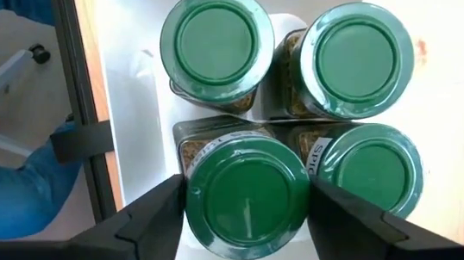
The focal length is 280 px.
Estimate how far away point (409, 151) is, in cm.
10.8
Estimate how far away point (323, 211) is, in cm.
8.8
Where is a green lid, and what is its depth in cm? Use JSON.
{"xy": [370, 164], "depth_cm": 10.7}
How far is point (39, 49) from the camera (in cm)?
96.1
